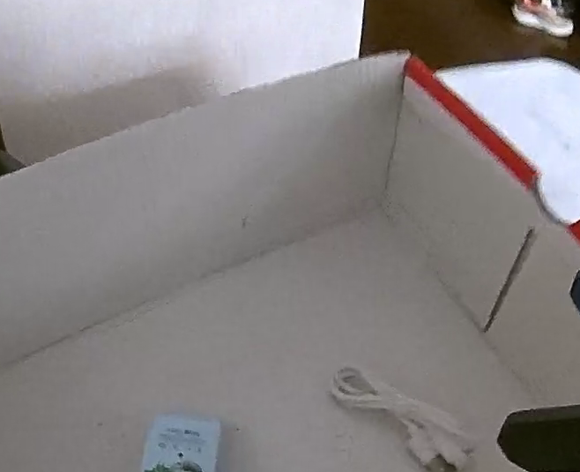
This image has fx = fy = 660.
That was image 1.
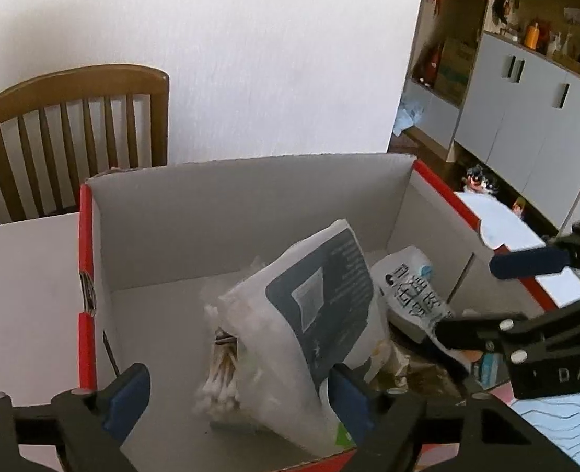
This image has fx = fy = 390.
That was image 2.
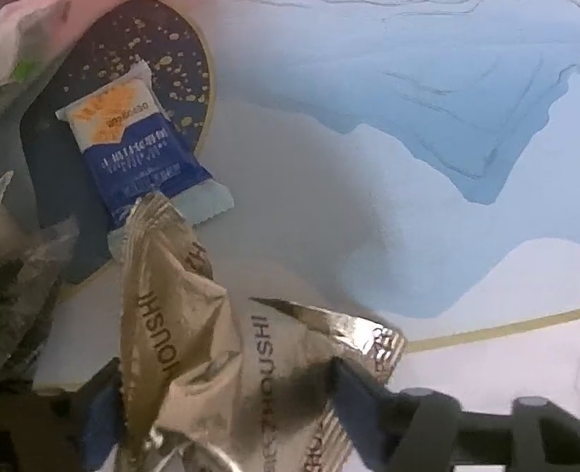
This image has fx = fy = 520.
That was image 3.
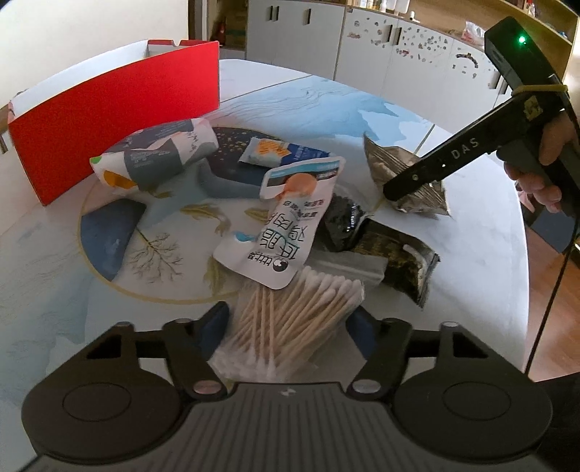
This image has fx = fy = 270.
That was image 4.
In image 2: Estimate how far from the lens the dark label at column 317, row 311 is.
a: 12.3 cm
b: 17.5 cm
b
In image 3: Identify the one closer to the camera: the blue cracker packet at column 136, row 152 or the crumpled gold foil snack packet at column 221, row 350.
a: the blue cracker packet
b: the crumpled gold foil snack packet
b
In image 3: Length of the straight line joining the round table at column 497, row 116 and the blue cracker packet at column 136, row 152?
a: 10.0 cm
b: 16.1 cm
b
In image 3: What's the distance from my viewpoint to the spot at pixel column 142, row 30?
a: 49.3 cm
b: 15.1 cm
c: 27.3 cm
c
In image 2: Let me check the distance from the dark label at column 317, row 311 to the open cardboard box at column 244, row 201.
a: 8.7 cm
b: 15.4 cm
b
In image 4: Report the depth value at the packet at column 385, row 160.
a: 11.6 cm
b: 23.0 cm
b
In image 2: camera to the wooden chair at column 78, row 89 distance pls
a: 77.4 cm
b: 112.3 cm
a
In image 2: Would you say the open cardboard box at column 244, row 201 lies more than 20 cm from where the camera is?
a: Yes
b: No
a
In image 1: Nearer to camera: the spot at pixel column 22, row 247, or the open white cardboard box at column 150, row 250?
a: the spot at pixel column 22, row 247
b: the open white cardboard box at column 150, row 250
a
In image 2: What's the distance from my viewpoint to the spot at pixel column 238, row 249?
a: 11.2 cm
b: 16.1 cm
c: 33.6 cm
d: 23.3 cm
c
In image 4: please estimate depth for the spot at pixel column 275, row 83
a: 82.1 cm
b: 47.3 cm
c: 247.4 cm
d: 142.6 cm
b
